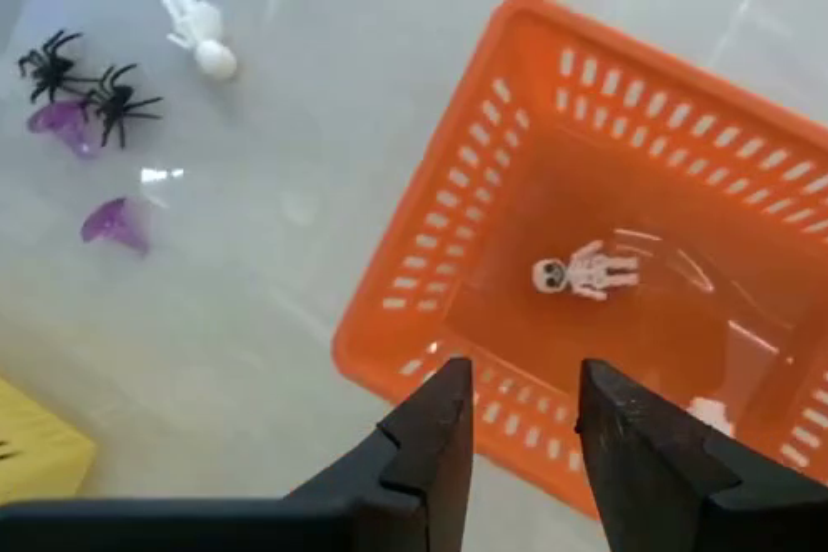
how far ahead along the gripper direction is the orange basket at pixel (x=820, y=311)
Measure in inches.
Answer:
Around 2.9 inches to go.
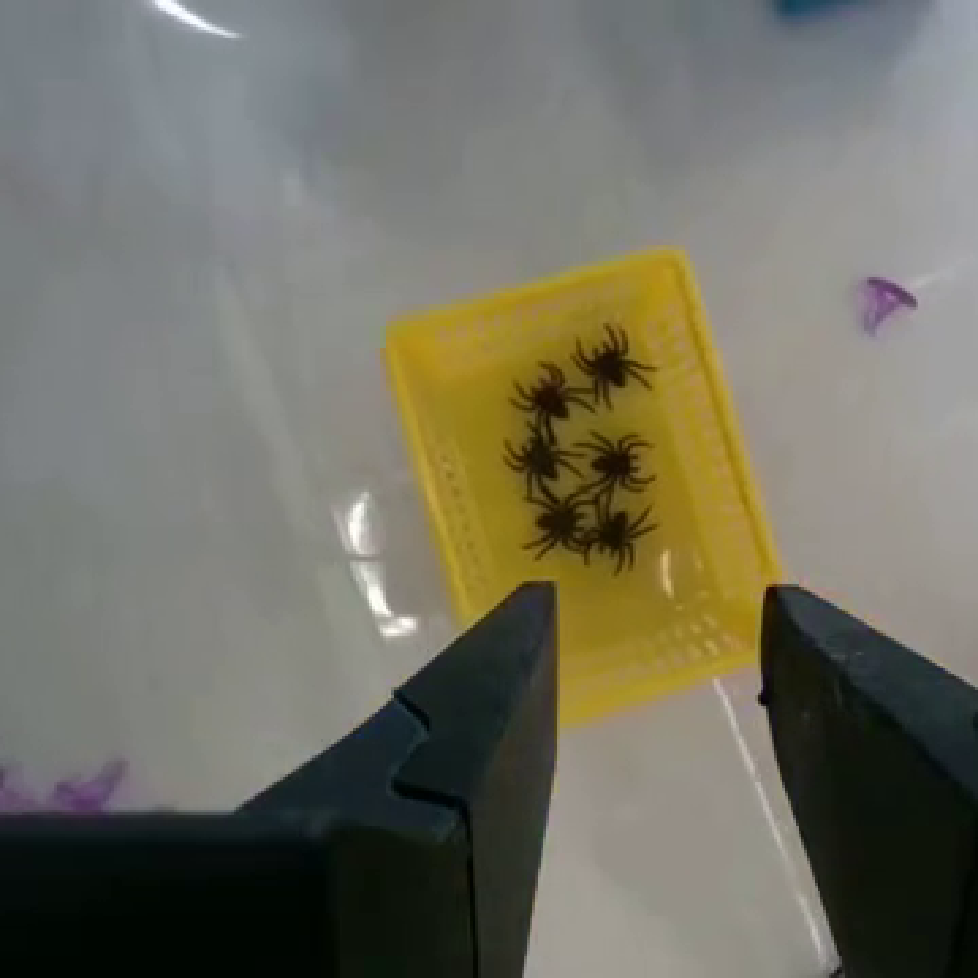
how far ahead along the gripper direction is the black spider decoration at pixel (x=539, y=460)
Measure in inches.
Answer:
Around 9.6 inches to go.
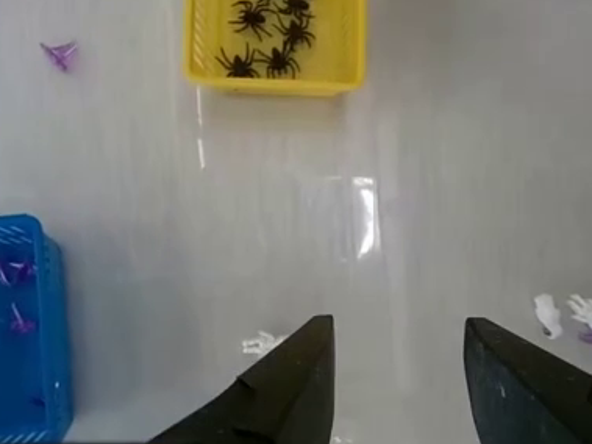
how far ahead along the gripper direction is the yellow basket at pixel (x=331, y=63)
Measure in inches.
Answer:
Around 11.8 inches to go.
